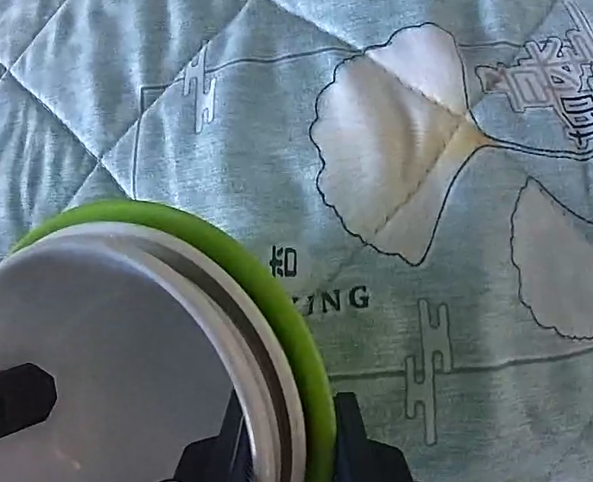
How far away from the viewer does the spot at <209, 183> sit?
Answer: 6.7 inches.
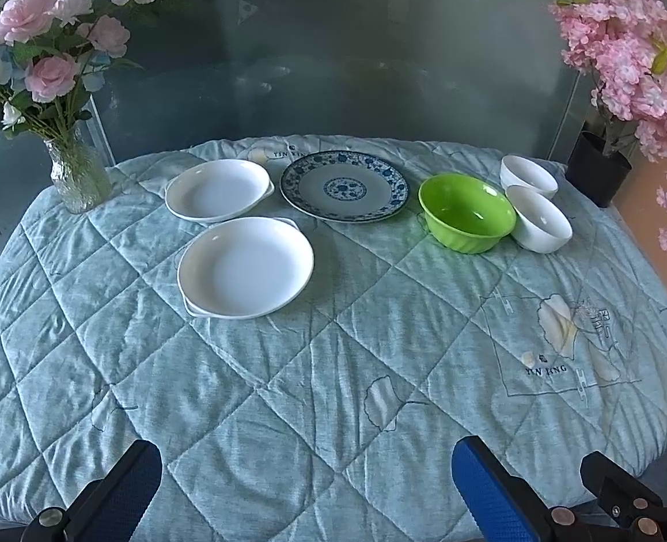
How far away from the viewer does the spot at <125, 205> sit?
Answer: 19.1 inches.
